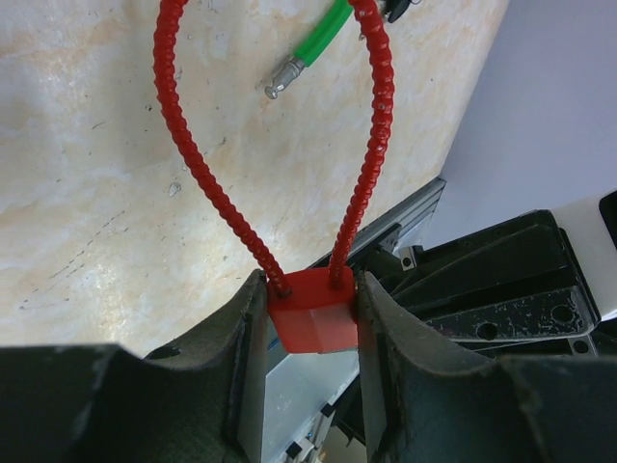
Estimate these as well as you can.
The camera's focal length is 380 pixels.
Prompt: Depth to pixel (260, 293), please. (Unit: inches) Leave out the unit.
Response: 4.7

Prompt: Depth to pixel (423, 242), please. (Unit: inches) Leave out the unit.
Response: 34.8

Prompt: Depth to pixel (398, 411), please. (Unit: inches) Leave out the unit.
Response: 2.6

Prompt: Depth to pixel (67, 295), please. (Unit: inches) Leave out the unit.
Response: 8.0

